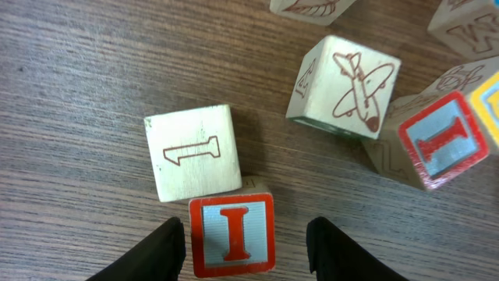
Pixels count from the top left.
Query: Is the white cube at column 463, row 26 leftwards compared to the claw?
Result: no
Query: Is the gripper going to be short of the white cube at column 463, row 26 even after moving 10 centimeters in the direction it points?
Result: no
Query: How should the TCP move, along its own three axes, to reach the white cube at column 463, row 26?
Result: 9.3 centimeters right, then 6.9 centimeters up, then 4.9 centimeters forward
